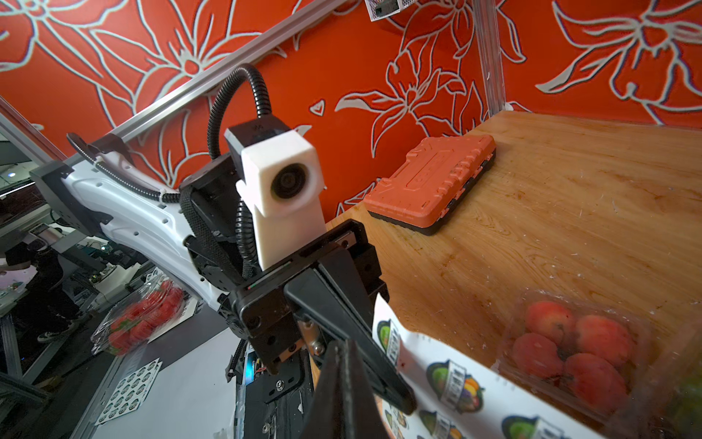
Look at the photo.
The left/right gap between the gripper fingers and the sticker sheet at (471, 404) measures 4.4 cm to the right.
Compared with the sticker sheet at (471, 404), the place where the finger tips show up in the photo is higher.
